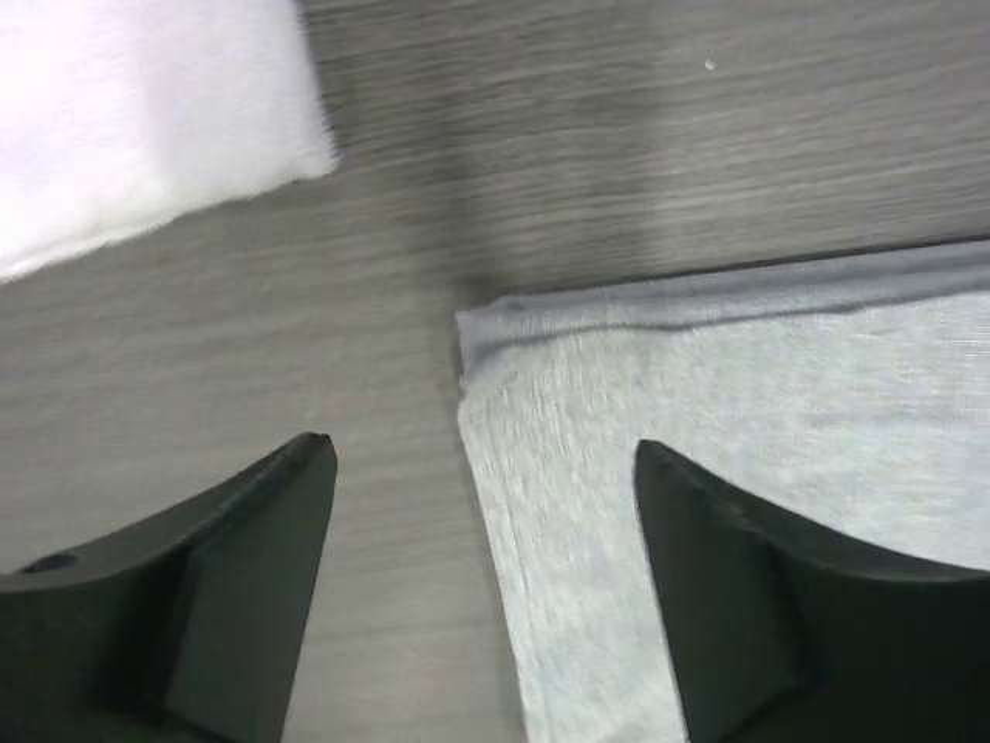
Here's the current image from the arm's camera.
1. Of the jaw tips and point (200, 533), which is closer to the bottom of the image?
Point (200, 533)
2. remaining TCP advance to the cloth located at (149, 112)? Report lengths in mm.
65 mm
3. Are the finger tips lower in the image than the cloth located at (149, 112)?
Yes
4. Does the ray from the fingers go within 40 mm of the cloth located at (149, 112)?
No
